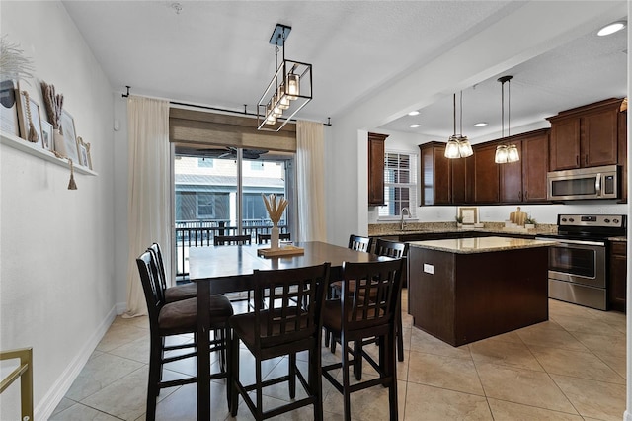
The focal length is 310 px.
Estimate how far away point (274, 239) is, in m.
2.693
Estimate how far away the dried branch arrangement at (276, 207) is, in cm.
261.0
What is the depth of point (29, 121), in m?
1.608
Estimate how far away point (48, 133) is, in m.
1.866
